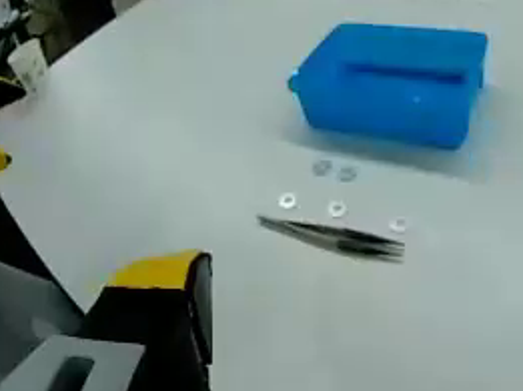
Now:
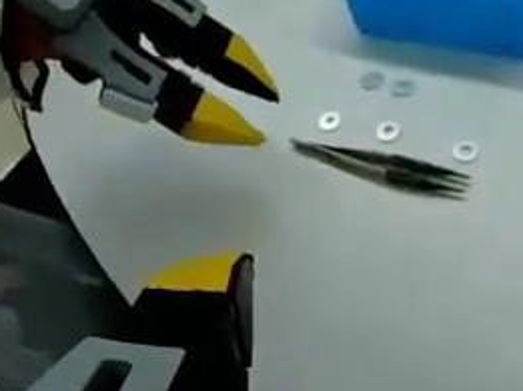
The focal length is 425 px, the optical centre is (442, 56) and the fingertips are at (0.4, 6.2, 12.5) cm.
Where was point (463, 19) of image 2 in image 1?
[397, 116]
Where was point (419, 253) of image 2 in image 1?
[367, 303]
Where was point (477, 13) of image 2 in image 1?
[408, 109]
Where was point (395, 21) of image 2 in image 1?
[340, 116]
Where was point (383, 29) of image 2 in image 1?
[330, 123]
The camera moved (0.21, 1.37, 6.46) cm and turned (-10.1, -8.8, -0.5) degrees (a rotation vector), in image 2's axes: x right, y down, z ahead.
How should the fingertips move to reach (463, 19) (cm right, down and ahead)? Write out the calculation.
In image 1: (397, 116)
Lens distortion: too large to triangulate
Estimated depth: about 29.6 cm
Right of the camera = (x - centre x) * depth / focal length = (463 - 442) * 29.6 / 425 = 1.5 cm
Down from the camera = (y - centre y) * depth / focal length = (19 - 56) * 29.6 / 425 = -2.6 cm
Offset = (right, down, depth) - fingertips = (1.5, -2.6, 29.6) - (0.4, 6.2, 12.5) = (1.1, -8.8, 17.1) cm
Between the fingers? no
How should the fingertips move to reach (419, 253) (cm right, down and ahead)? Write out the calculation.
In image 1: (367, 303)
Lens distortion: too large to triangulate
Estimated depth: about 20.4 cm
Right of the camera: about -1.2 cm
Down from the camera: about 10.2 cm
Offset = (right, down, depth) - fingertips = (-1.2, 10.2, 20.4) - (0.4, 6.2, 12.5) = (-1.6, 4.0, 7.9) cm
Between the fingers? no
